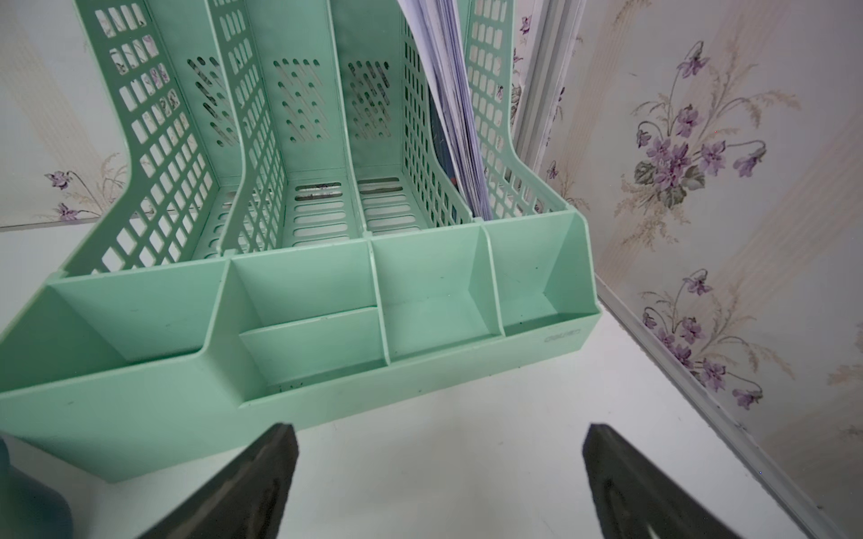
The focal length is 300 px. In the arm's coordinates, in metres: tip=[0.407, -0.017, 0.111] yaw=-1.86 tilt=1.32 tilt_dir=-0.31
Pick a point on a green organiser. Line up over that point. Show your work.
Green organiser: at (187, 405)
Going straight down, the gripper lands at: (422, 526)
Error right in the picture ~ -0.118 m
Error up in the picture ~ 0.032 m
Picture right, in the arm's axes = (cos(yaw), sin(yaw)) = (cos(-1.86), sin(-1.86)) = (-0.285, -0.958)
Picture up, in the arm's axes = (-sin(yaw), cos(yaw)) = (0.958, -0.285)
Move = error right * picture right + error up * picture up = -0.118 * (-0.285, -0.958) + 0.032 * (0.958, -0.285) = (0.064, 0.104) m
New position = tip + move = (0.407, -0.017) + (0.064, 0.104) = (0.471, 0.087) m
Distance to move = sqrt(0.064**2 + 0.104**2) = 0.122 m
Lined up before the move (within 0.02 m)? 0.122 >= 0.02, so no
